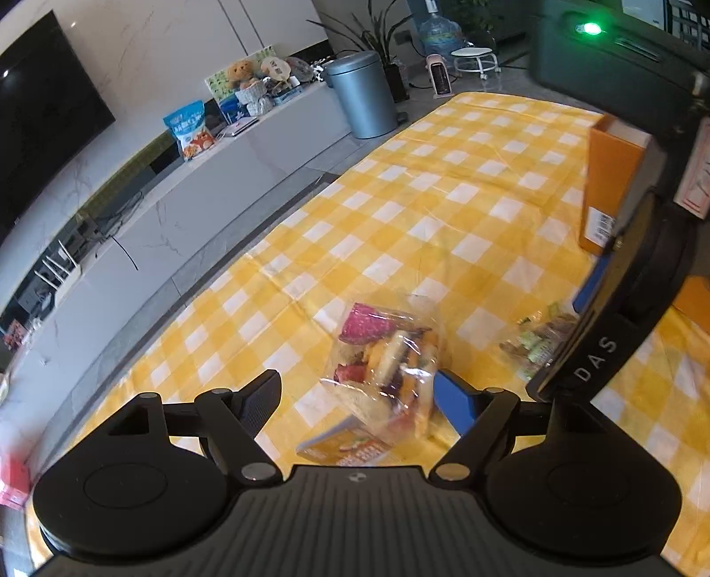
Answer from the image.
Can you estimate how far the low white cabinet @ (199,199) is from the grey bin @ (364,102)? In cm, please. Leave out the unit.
82.5
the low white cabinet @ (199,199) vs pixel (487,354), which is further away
low white cabinet @ (199,199)
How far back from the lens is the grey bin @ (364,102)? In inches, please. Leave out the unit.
50.8
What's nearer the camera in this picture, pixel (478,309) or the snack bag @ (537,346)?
snack bag @ (537,346)
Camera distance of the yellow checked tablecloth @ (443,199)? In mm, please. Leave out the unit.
322
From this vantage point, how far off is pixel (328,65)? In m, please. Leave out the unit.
1.229
